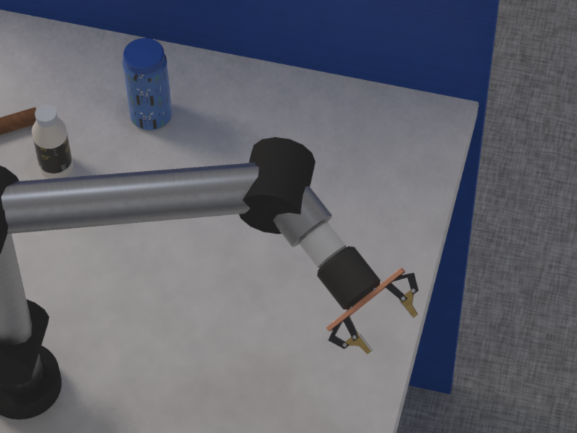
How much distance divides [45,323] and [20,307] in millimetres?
104

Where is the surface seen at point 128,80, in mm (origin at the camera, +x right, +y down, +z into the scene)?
(-229, -194, 2584)

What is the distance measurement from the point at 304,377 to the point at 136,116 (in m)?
0.487

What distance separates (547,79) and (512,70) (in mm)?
77

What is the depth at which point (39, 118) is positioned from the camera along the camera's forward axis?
99.41 inches

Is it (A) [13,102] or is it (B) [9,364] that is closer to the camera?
(B) [9,364]

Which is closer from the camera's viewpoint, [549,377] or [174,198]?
[174,198]

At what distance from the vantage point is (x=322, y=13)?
2619 millimetres

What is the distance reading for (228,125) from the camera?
8.763 feet

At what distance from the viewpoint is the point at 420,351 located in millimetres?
3312

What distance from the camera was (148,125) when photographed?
265.2 cm

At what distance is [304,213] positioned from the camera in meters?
2.131

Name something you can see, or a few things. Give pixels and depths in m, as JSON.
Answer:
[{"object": "bottle", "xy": [51, 143], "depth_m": 2.550}]

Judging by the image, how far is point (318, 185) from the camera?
8.553 feet

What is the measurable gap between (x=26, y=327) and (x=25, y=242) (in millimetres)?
303

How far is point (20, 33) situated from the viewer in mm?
2779

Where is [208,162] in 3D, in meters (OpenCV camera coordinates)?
(-0.117, -0.079, 2.633)

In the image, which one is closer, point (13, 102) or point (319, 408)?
point (319, 408)
